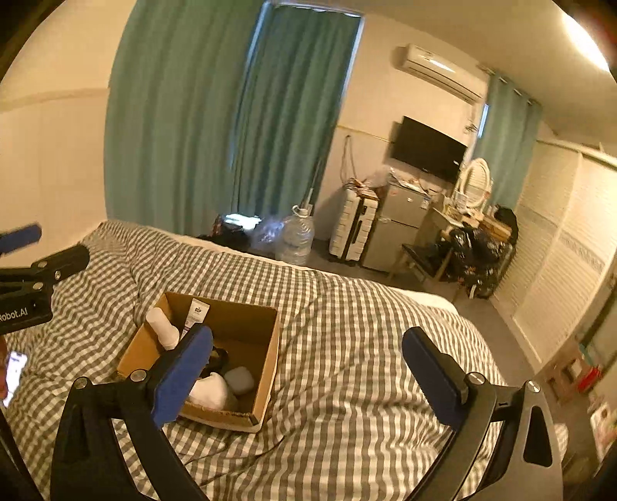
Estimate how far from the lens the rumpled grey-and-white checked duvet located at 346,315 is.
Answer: 0.46 m
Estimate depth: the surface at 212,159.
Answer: 1.73 m
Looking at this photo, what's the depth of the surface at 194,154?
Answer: 1.46 m
